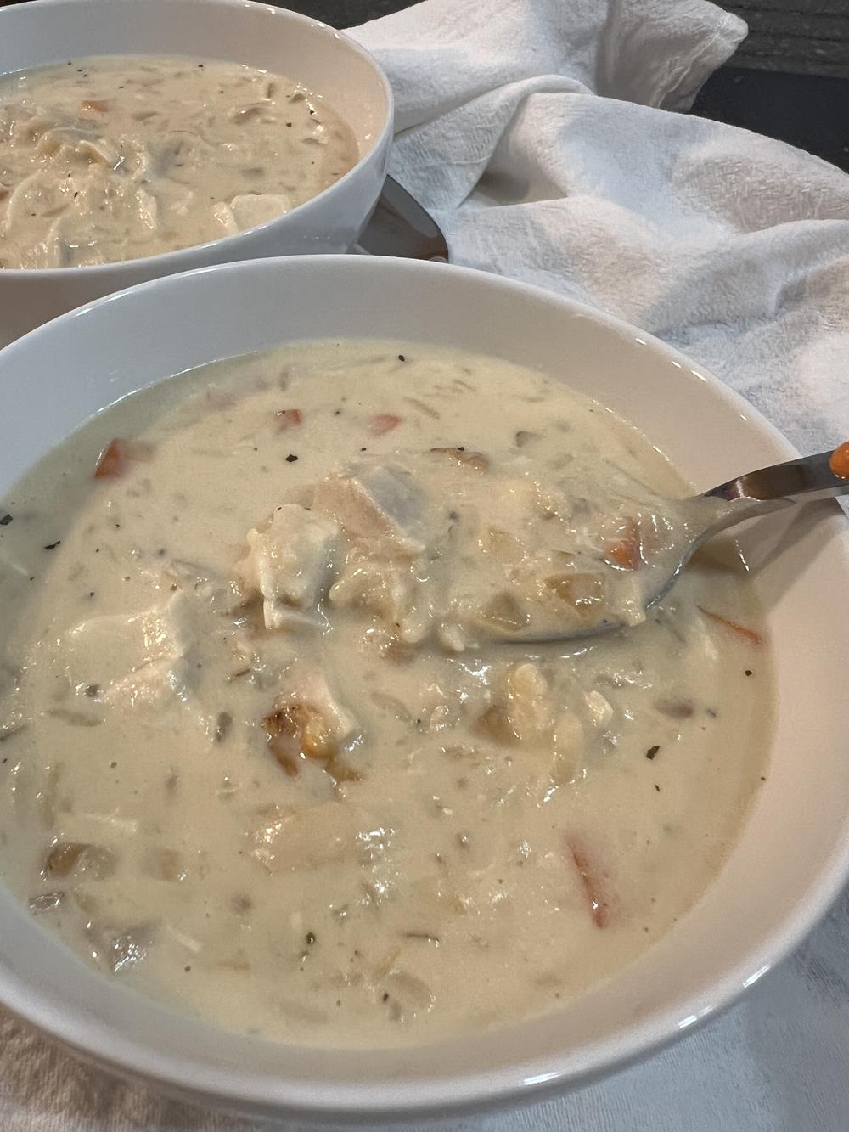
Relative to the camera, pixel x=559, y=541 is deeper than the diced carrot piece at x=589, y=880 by 4 cm.
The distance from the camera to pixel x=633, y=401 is 32 cm.
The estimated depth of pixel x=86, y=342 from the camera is 31 cm.
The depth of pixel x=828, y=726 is 26 cm.
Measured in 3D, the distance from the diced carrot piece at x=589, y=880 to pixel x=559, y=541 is 7 cm.
